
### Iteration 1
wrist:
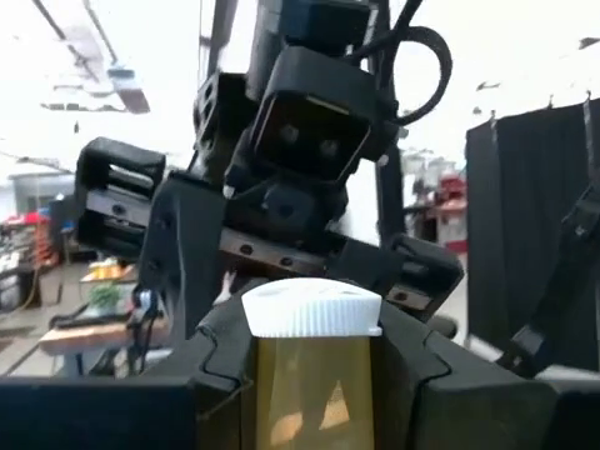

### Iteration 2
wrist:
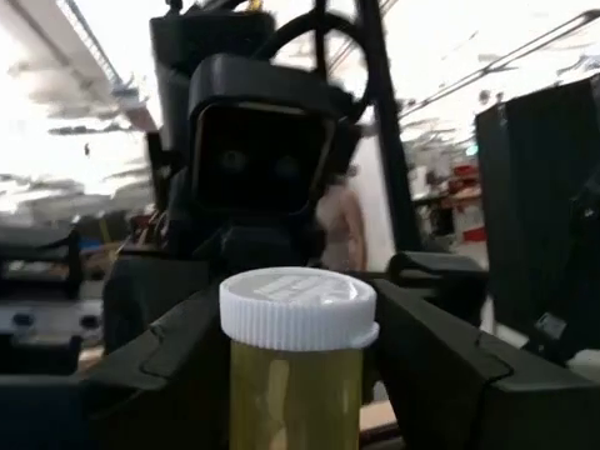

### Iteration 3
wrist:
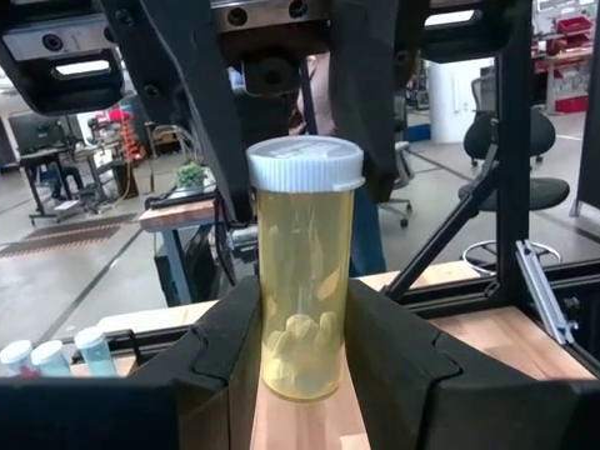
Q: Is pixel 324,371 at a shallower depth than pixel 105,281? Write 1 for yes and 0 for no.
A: 1
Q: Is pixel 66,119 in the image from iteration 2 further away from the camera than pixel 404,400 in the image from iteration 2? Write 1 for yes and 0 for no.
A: 1
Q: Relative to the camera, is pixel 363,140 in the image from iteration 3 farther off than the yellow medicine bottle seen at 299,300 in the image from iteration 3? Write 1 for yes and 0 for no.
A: 1
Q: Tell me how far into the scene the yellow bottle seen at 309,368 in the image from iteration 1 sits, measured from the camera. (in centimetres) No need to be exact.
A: 7 centimetres
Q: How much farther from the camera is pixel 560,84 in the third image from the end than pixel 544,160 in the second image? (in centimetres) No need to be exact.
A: 161 centimetres
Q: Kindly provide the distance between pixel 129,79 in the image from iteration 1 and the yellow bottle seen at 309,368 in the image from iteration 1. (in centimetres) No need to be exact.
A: 513 centimetres
